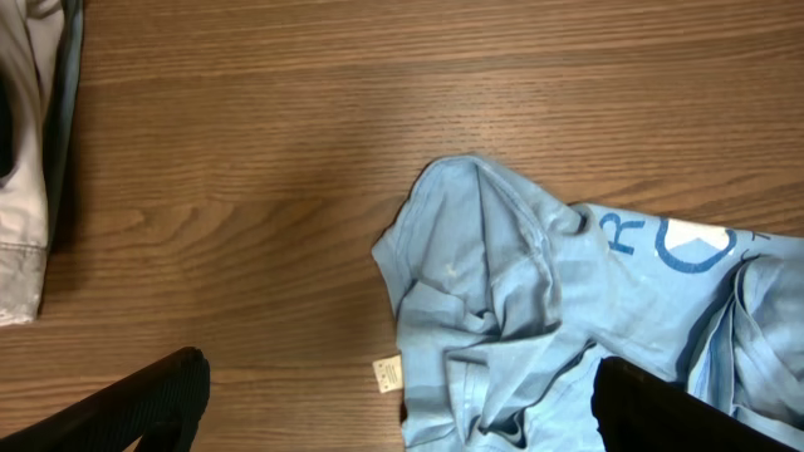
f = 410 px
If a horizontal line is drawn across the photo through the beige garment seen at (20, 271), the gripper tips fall below it.
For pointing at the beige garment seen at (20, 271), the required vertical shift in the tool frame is down.
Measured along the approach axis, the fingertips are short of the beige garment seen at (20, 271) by 12.6 cm.
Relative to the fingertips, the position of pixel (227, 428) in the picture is lower.
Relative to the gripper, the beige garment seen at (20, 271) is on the left.
